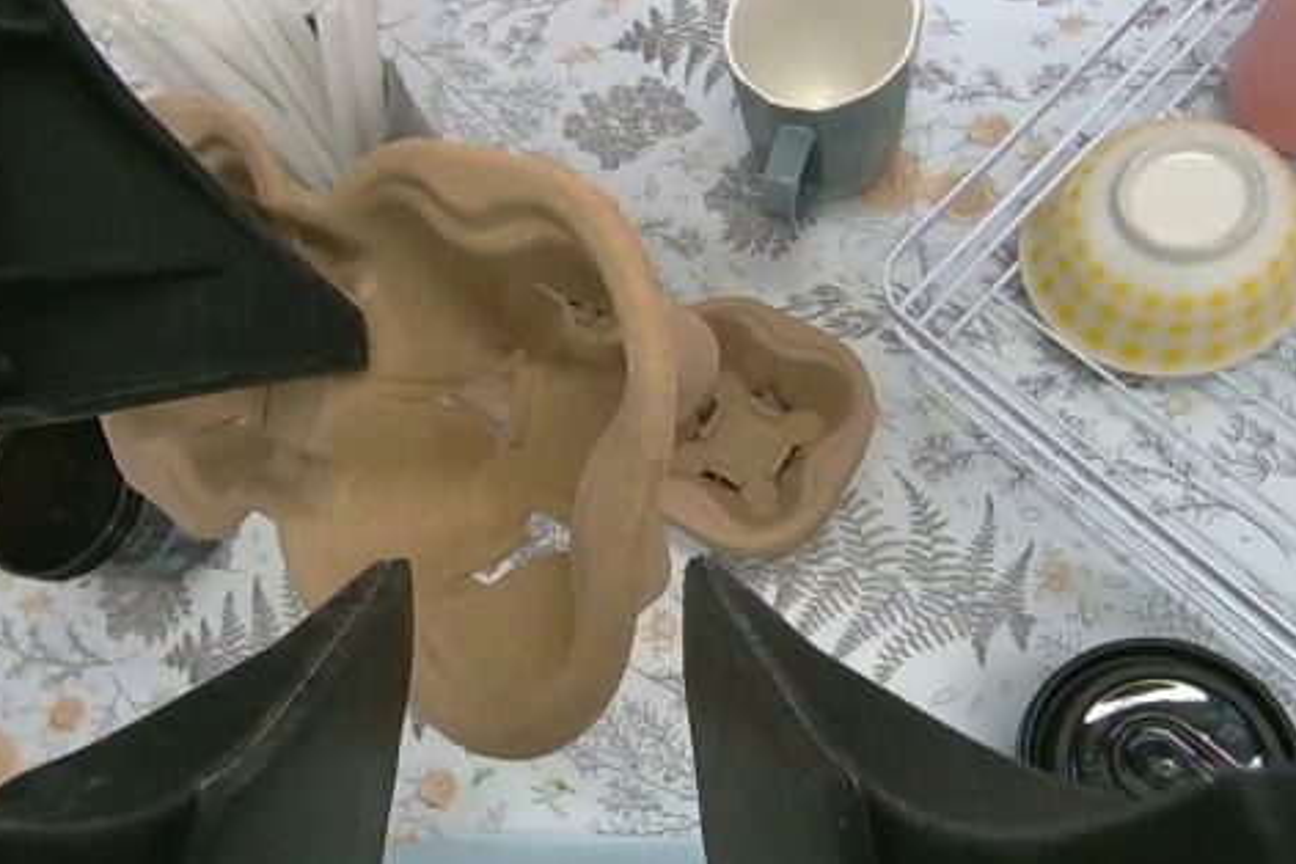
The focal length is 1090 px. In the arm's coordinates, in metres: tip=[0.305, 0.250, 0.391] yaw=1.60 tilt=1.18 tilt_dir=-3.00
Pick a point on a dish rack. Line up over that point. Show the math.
Dish rack: at (1253, 480)
Going straight down, the gripper lands at: (586, 614)
Offset right in the picture: about 0.215 m
Offset up in the picture: about 0.102 m
Picture right, in the arm's axes = (cos(yaw), sin(yaw)) = (cos(1.60), sin(1.60)) = (-0.029, 1.000)
Picture up, in the arm's axes = (-sin(yaw), cos(yaw)) = (-1.000, -0.029)
Move = offset right * picture right + offset up * picture up = 0.215 * (-0.029, 1.000) + 0.102 * (-1.000, -0.029) = (-0.108, 0.212) m
New position = tip + move = (0.305, 0.250) + (-0.108, 0.212) = (0.197, 0.462) m
Length of the move = sqrt((-0.108)^2 + 0.212^2) = 0.238 m
Lined up to begin with (within 0.02 m)? 0.238 >= 0.02, so no
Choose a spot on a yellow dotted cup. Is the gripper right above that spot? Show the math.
Yellow dotted cup: at (1168, 260)
Going straight down, the gripper lands at: (586, 614)
Offset right in the picture: about 0.174 m
Offset up in the picture: about 0.178 m
Picture right, in the arm's axes = (cos(yaw), sin(yaw)) = (cos(1.60), sin(1.60)) = (-0.029, 1.000)
Picture up, in the arm's axes = (-sin(yaw), cos(yaw)) = (-1.000, -0.029)
Move = offset right * picture right + offset up * picture up = 0.174 * (-0.029, 1.000) + 0.178 * (-1.000, -0.029) = (-0.183, 0.169) m
New position = tip + move = (0.305, 0.250) + (-0.183, 0.169) = (0.122, 0.419) m
Length of the move = sqrt((-0.183)^2 + 0.169^2) = 0.249 m
Lined up (within 0.02 m)? 0.249 >= 0.02, so no
